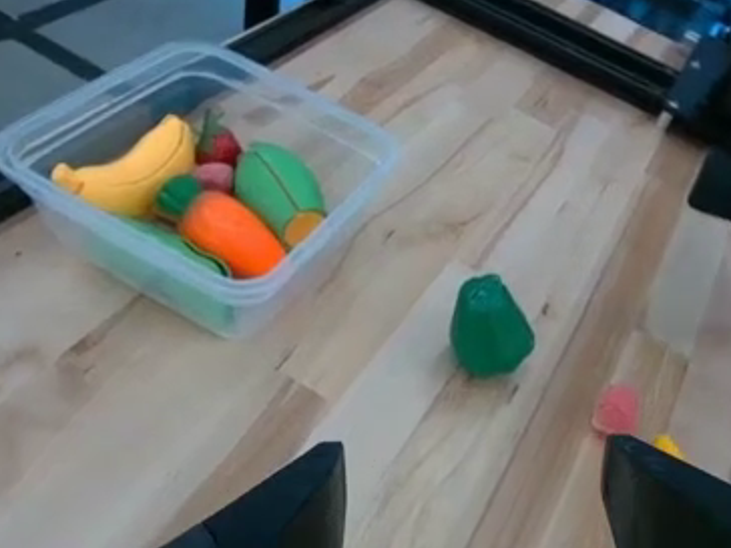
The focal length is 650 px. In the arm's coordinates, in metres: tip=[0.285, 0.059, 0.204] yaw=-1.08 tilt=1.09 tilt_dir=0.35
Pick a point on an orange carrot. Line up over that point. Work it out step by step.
Orange carrot: at (231, 229)
Going straight down, the gripper lands: below the picture
Error right in the picture ~ -0.074 m
Error up in the picture ~ 0.240 m
Picture right, in the arm's axes = (cos(yaw), sin(yaw)) = (cos(-1.08), sin(-1.08)) = (0.471, -0.882)
Picture up, in the arm's axes = (-sin(yaw), cos(yaw)) = (0.882, 0.471)
Move = error right * picture right + error up * picture up = -0.074 * (0.471, -0.882) + 0.240 * (0.882, 0.471) = (0.177, 0.178) m
Goal = tip + move = (0.285, 0.059) + (0.177, 0.178) = (0.462, 0.237) m
Length of the move = sqrt(0.177**2 + 0.178**2) = 0.251 m
Lined up to begin with (within 0.02 m)? 0.251 >= 0.02, so no
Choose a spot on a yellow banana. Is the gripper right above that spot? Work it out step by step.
Yellow banana: at (135, 167)
Going straight down, the gripper lands: below the picture
Error right in the picture ~ -0.137 m
Error up in the picture ~ 0.278 m
Picture right, in the arm's axes = (cos(yaw), sin(yaw)) = (cos(-1.08), sin(-1.08)) = (0.471, -0.882)
Picture up, in the arm's axes = (-sin(yaw), cos(yaw)) = (0.882, 0.471)
Move = error right * picture right + error up * picture up = -0.137 * (0.471, -0.882) + 0.278 * (0.882, 0.471) = (0.181, 0.252) m
Goal = tip + move = (0.285, 0.059) + (0.181, 0.252) = (0.466, 0.311) m
Length of the move = sqrt(0.181**2 + 0.252**2) = 0.310 m
Lined up (within 0.02 m)? 0.310 >= 0.02, so no
